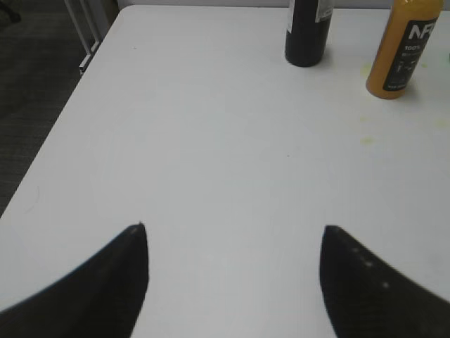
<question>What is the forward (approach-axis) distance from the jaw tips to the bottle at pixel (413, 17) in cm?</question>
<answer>31.8 centimetres</answer>
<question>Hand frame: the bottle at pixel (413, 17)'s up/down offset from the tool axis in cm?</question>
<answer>up by 8.1 centimetres</answer>
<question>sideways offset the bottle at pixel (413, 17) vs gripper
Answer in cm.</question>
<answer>right by 20.3 centimetres</answer>
